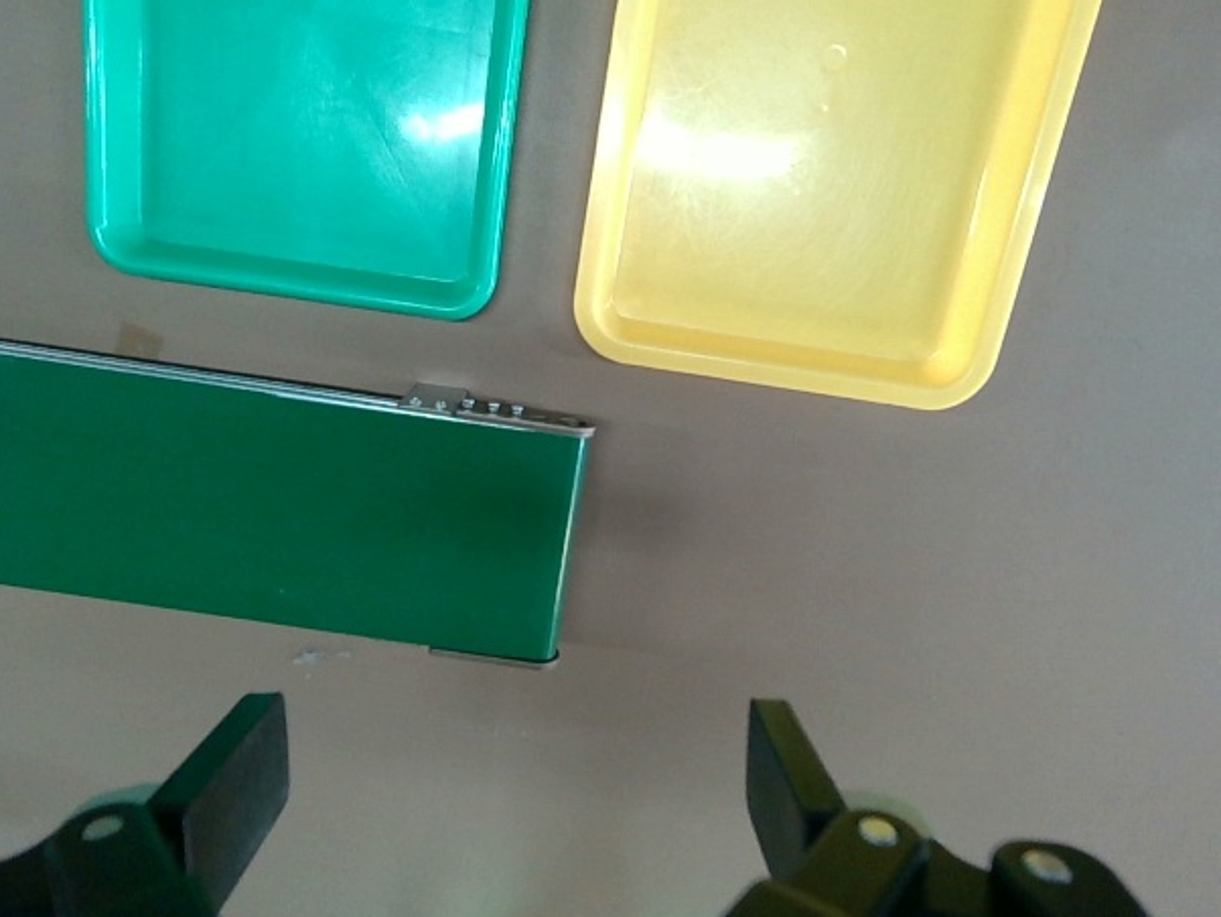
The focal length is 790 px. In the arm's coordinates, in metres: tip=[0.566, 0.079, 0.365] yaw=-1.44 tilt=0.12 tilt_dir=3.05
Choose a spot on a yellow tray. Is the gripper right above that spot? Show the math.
Yellow tray: at (836, 116)
Where the gripper would land: (569, 396)
Gap right in the image: about 0.165 m
Gap up in the image: about 0.172 m
Image right, in the arm's axes = (cos(yaw), sin(yaw)) = (cos(-1.44), sin(-1.44)) = (0.130, -0.991)
Image up, in the arm's axes = (-sin(yaw), cos(yaw)) = (0.991, 0.130)
Move = gap right * image right + gap up * image up = 0.165 * (0.130, -0.991) + 0.172 * (0.991, 0.130) = (0.192, -0.141) m
New position = tip + move = (0.566, 0.079) + (0.192, -0.141) = (0.758, -0.062) m
Distance to move = sqrt(0.192^2 + (-0.141)^2) = 0.238 m
Lined up (within 0.02 m)? 0.238 >= 0.02, so no
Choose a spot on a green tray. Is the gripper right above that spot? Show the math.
Green tray: at (303, 104)
Where the gripper would land: (569, 396)
Gap right in the image: about -0.159 m
Gap up in the image: about 0.184 m
Image right, in the arm's axes = (cos(yaw), sin(yaw)) = (cos(-1.44), sin(-1.44)) = (0.130, -0.991)
Image up, in the arm's axes = (-sin(yaw), cos(yaw)) = (0.991, 0.130)
Move = gap right * image right + gap up * image up = -0.159 * (0.130, -0.991) + 0.184 * (0.991, 0.130) = (0.162, 0.181) m
New position = tip + move = (0.566, 0.079) + (0.162, 0.181) = (0.728, 0.260) m
Distance to move = sqrt(0.162^2 + 0.181^2) = 0.243 m
Lined up (within 0.02 m)? 0.243 >= 0.02, so no
